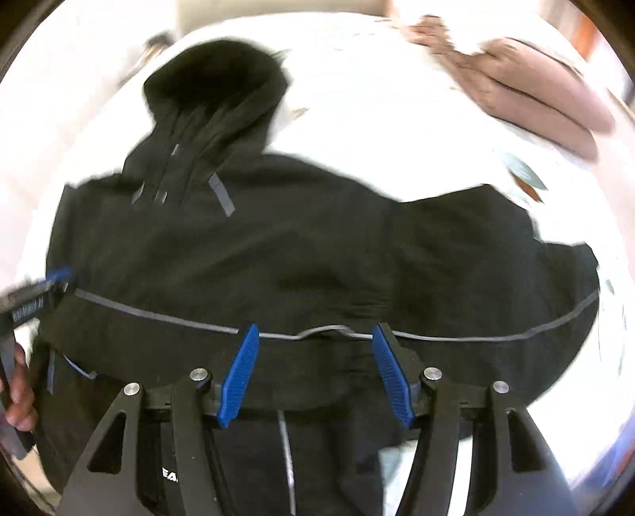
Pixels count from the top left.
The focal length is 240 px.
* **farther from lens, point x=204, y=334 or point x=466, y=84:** point x=466, y=84
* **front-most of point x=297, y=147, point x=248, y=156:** point x=248, y=156
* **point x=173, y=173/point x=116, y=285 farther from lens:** point x=173, y=173
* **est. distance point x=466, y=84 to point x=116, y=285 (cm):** 82.0
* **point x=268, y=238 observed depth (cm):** 23.3
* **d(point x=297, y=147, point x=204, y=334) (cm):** 26.0
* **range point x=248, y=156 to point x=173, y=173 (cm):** 10.5
